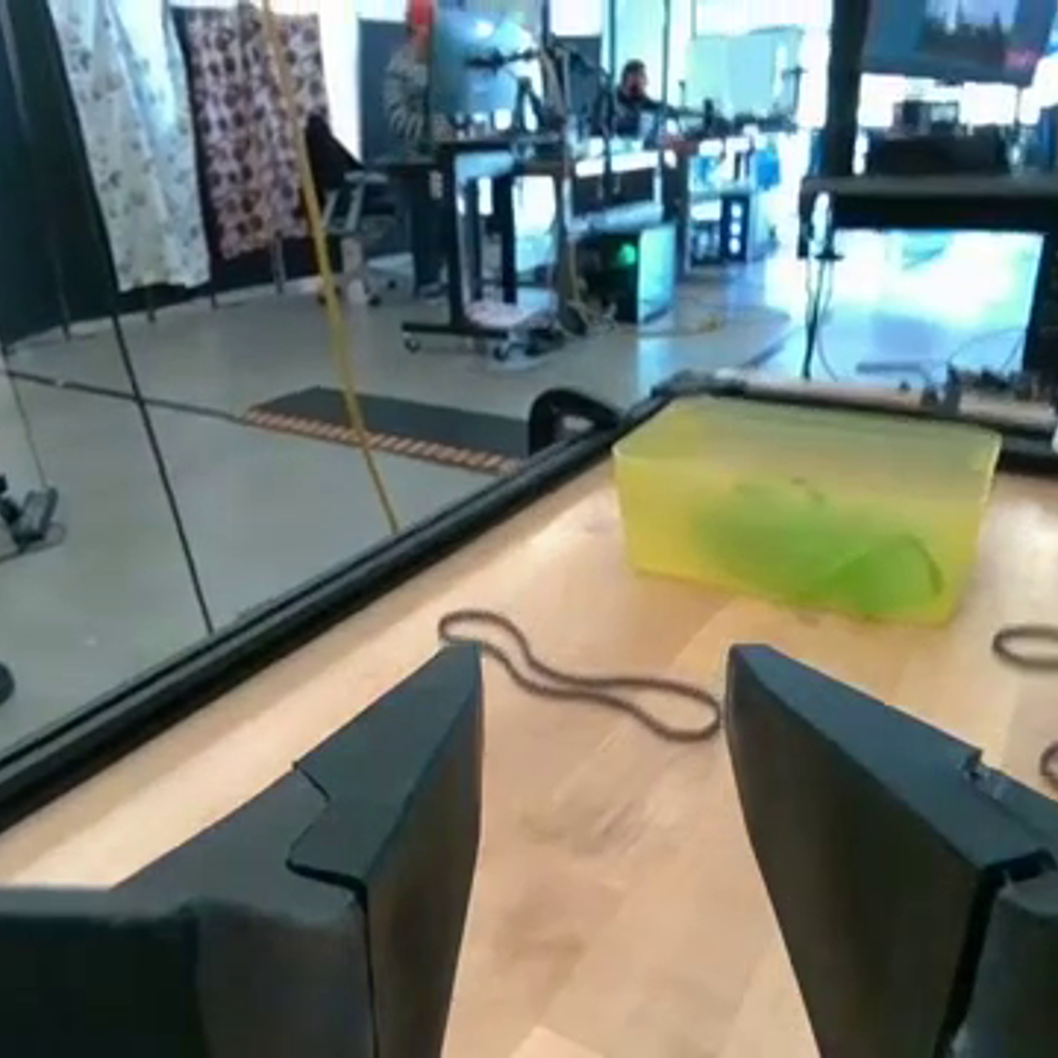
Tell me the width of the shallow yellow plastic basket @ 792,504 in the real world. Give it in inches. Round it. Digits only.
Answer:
7
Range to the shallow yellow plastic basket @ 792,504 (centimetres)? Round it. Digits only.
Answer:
47
